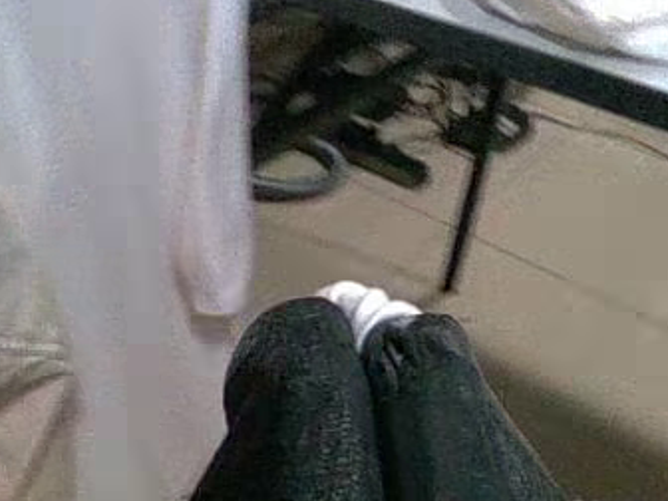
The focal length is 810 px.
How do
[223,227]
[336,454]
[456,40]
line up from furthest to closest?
[223,227]
[456,40]
[336,454]

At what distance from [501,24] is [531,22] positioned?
0.59 inches

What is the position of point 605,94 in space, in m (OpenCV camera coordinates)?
(0.119, -0.069, 0.364)

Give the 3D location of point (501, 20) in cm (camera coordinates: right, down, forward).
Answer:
(8.0, -11.1, 39.9)

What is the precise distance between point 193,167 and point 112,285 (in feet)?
0.335

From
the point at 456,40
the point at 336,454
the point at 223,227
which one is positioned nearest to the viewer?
the point at 336,454

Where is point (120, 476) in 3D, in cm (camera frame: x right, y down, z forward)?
(-16.7, 17.6, 61.0)

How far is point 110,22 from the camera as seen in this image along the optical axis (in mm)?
426

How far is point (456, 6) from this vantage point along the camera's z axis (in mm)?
410

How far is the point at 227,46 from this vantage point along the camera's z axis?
0.439 m

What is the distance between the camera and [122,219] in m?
0.491

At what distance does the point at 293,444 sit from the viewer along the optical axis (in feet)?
0.219

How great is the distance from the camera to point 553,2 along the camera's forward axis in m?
0.370

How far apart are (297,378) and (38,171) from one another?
1.335 ft

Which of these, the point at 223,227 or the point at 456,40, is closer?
the point at 456,40

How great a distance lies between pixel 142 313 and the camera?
0.541 metres

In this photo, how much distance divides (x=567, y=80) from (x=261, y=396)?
1.080 feet

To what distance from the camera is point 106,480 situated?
603 millimetres

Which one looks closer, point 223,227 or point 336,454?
point 336,454

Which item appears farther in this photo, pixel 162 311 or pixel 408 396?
pixel 162 311

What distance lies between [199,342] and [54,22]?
0.809 ft

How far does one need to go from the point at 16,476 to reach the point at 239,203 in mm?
248

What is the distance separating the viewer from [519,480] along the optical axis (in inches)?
2.56
